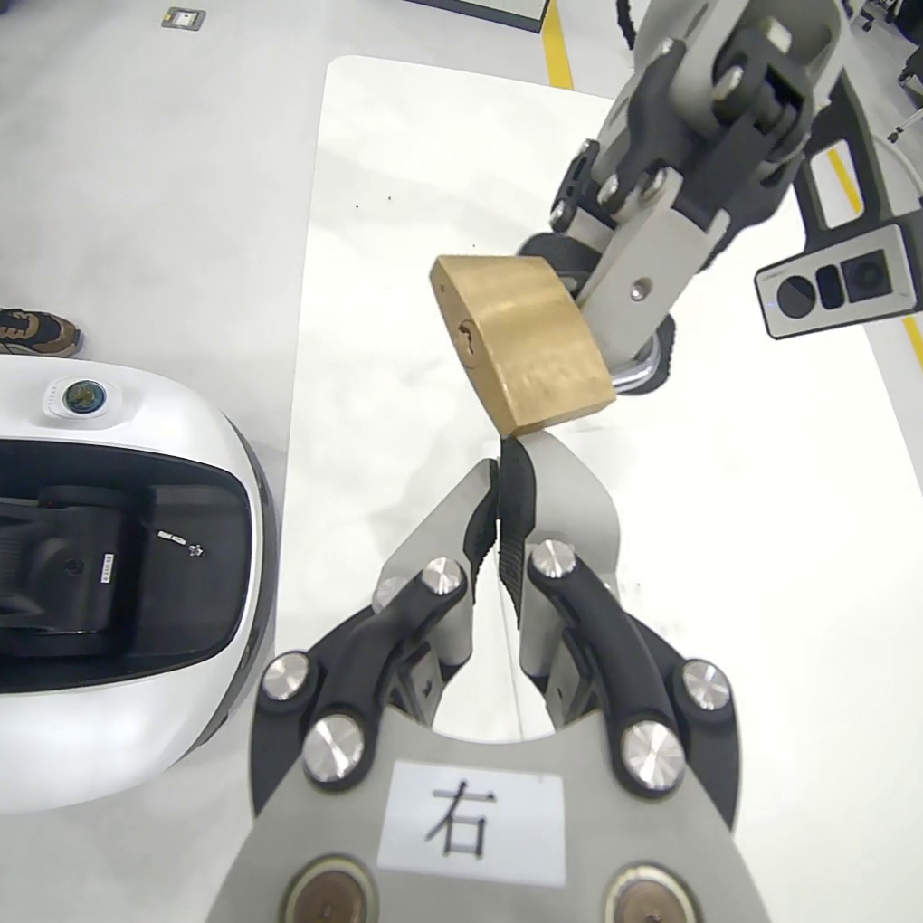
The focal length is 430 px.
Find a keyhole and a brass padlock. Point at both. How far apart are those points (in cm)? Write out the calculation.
Keyhole: pixel (466, 336), depth ≈ 11.1 cm
Brass padlock: pixel (525, 346), depth ≈ 10.7 cm
Gap in the image plane ≈ 1.5 cm
Depth gap = 11.1 - 10.7 = 0.4 cm
Total distance = √(gap in the image plane² + depth gap²) = √(1.5² + 0.4²) = 1.6 cm
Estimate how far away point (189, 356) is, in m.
1.009
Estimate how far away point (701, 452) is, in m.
0.361
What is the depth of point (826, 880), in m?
0.272
